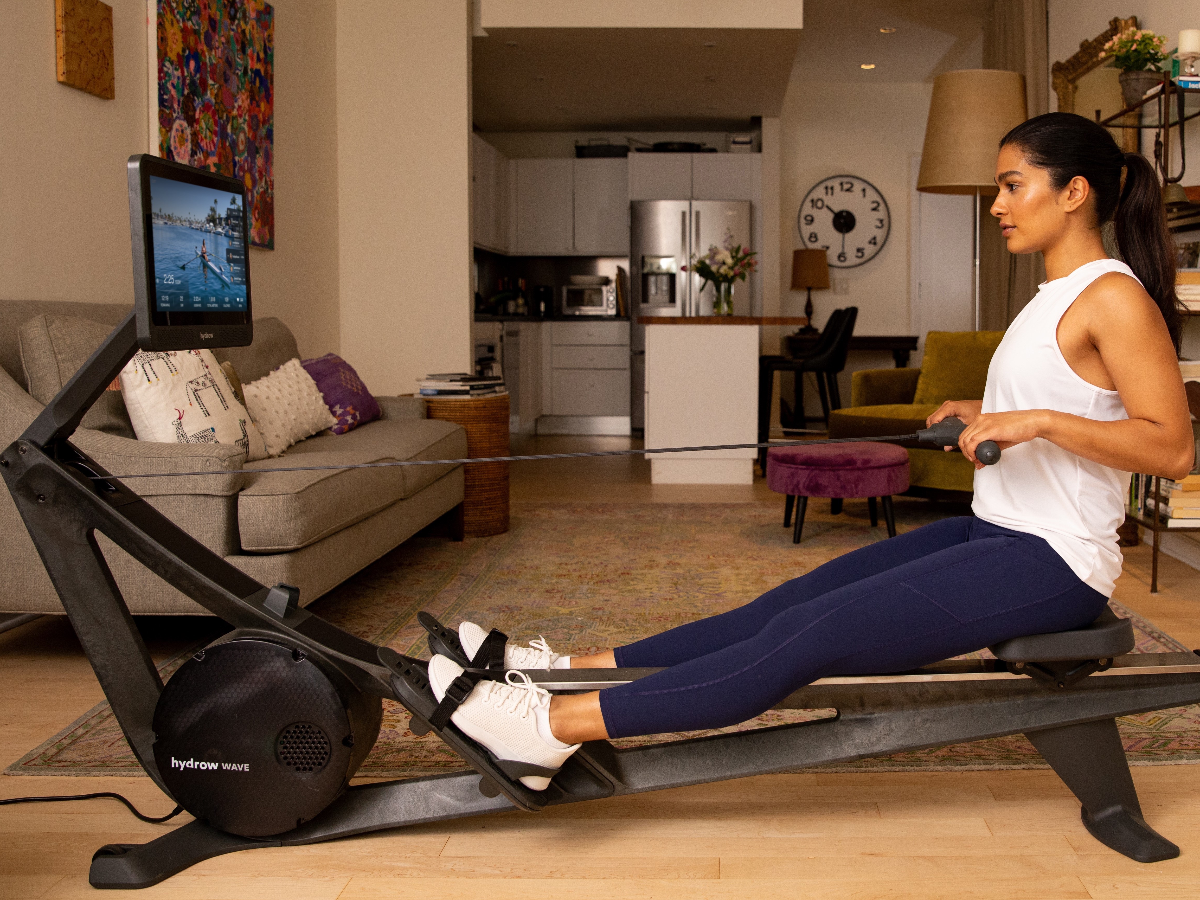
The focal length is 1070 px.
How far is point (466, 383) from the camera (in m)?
4.332
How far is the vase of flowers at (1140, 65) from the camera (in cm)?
351.0
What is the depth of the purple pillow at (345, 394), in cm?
398.4
